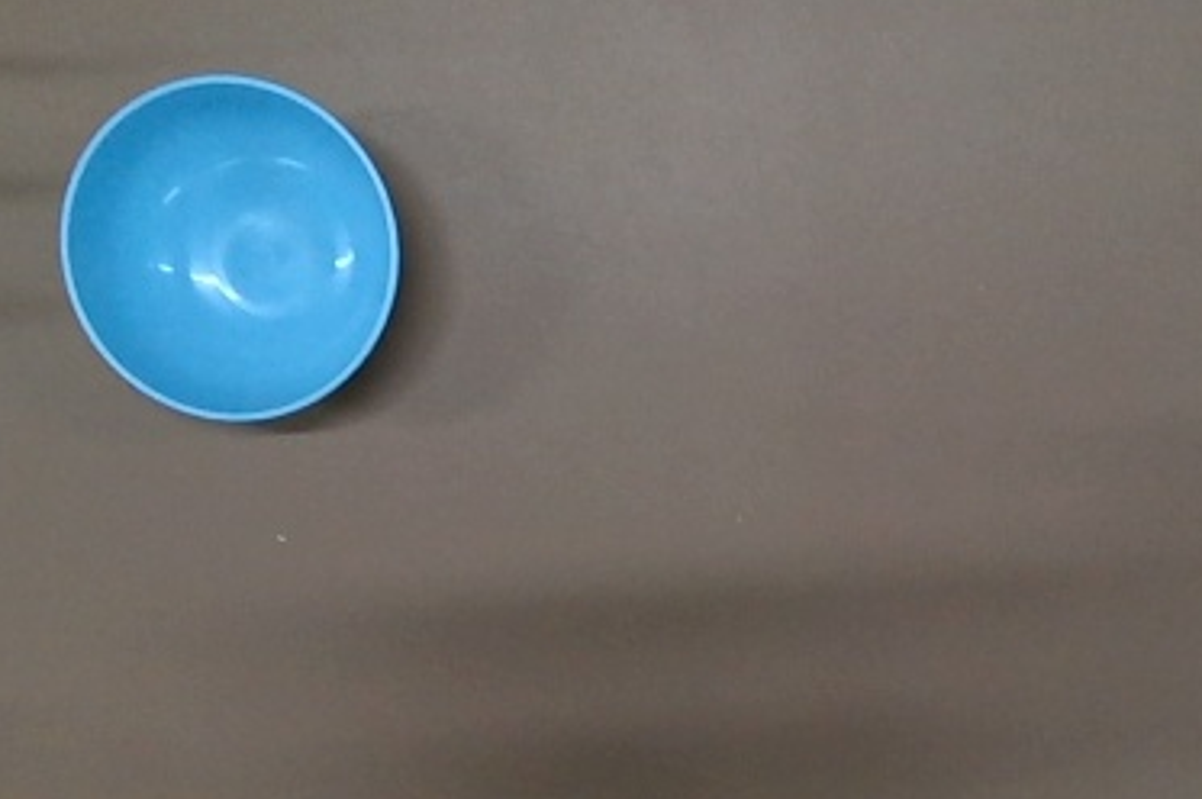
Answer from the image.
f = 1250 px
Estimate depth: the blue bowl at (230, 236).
525 mm or so.
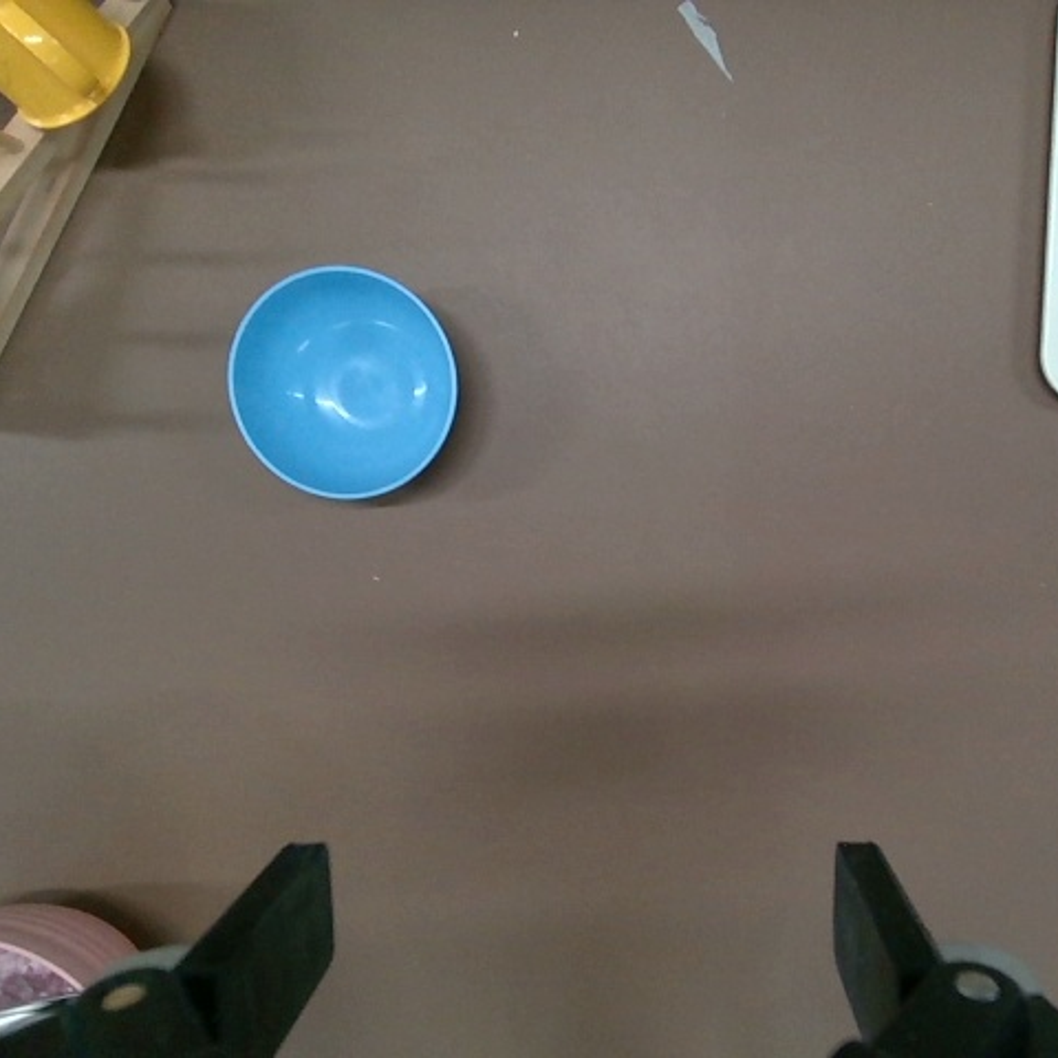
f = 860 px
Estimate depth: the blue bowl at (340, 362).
528 mm or so.
